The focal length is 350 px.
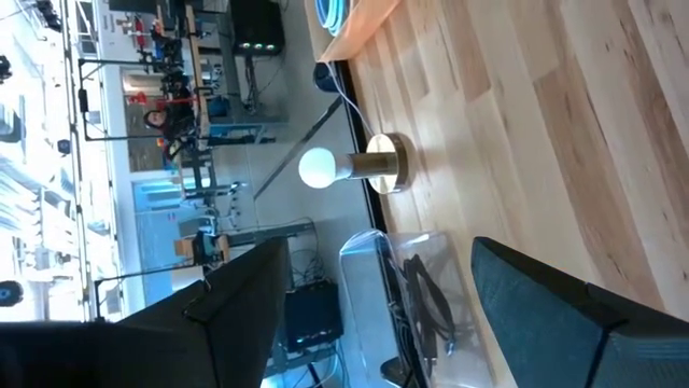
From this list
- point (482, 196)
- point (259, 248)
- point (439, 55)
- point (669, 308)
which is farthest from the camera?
point (439, 55)

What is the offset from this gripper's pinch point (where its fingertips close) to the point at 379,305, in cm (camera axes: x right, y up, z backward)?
(4.3, -15.9, -46.4)

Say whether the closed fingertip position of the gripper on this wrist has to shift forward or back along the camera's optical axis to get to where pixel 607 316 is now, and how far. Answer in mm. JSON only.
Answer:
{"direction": "back", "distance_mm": 50}

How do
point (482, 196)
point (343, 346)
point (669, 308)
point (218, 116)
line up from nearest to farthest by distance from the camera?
point (669, 308) → point (482, 196) → point (343, 346) → point (218, 116)

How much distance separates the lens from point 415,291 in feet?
1.410

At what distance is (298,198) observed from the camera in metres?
3.465

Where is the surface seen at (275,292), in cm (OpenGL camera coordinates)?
(-1.9, -2.6, -9.4)

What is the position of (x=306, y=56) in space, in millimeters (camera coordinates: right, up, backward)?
(-349, 1196, -2965)

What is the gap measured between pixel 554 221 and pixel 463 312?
18.4cm

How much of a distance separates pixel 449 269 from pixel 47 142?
189.10 inches

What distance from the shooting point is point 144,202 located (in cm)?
404.3

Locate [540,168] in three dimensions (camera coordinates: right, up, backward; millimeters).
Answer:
(190, 28, -339)

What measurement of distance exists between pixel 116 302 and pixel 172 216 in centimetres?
110.9

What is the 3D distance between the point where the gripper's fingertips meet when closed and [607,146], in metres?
0.276

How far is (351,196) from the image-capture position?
2.482m

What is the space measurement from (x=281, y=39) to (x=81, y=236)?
10.008 feet

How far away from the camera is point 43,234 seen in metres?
3.673

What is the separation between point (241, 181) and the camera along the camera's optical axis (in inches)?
183.41

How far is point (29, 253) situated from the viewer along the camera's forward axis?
3.597m

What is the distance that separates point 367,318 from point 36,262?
14.850 feet

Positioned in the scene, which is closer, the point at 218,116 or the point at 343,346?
the point at 343,346

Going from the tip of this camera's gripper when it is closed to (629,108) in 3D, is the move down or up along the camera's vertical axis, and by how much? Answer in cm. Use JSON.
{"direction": "up", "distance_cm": 8.8}

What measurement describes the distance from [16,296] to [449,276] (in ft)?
15.358

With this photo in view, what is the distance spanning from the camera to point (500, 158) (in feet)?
1.247

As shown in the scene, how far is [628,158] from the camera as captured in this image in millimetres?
273

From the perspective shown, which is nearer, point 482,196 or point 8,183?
point 482,196

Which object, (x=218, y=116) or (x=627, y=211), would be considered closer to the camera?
(x=627, y=211)
